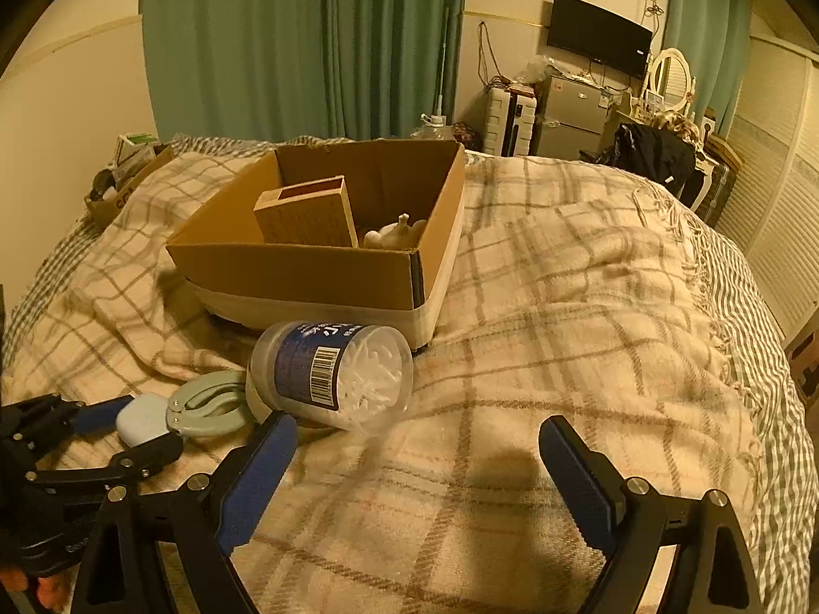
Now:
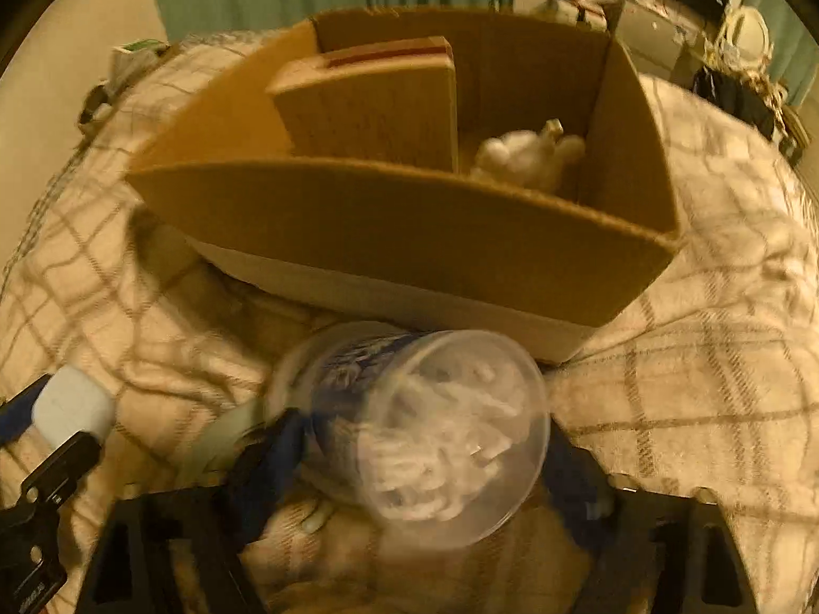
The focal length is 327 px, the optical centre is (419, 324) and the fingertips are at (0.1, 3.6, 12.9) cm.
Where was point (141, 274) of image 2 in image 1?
[167, 314]
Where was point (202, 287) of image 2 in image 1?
[204, 329]
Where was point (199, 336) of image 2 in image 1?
[206, 349]
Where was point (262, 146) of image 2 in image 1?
[243, 238]
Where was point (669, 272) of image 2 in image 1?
[499, 290]
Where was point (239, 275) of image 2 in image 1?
[229, 316]
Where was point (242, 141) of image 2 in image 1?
[234, 232]
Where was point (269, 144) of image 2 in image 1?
[250, 235]
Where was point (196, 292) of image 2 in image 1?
[201, 331]
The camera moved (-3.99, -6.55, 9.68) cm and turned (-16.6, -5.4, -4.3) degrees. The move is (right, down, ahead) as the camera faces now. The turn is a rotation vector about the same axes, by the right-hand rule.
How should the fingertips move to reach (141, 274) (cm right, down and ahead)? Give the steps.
Same point in image 1: (167, 314)
Lens distortion: too large to triangulate
Depth by eye ~ 13.8 cm
Right of the camera ~ -16.3 cm
Down from the camera ~ -2.9 cm
Offset = (right, down, depth) - fingertips = (-16.3, -2.9, 13.8) - (0.1, 3.6, 12.9) = (-16.4, -6.5, 0.9) cm
Would closing now pinch that exact spot? no
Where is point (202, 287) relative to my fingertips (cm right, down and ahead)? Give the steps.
Same point in image 1: (204, 329)
Lens distortion: significant, but it mostly cancels in the depth
With the camera's turn undone = (204, 329) rotated by (16.6, 5.4, 4.3) degrees = (241, 219)
Disparity in y = 219 - 287 = -68 px
Pixels from centre = 219 - 324 = -105 px
Depth = (focal length * move down - pixels from centre * move ahead) / disparity = (327 * (-6.55) - (-105) * 9.68) / (-68) = (-2141.85 - (-1016.4)) / (-68) = -1125.45 / (-68) = 16.6 cm
Right of the camera ~ -13.2 cm
Down from the camera ~ -2.2 cm
Offset = (right, down, depth) - fingertips = (-13.2, -2.2, 16.6) - (0.1, 3.6, 12.9) = (-13.3, -5.8, 3.7) cm
Would closing now pinch that exact spot? no
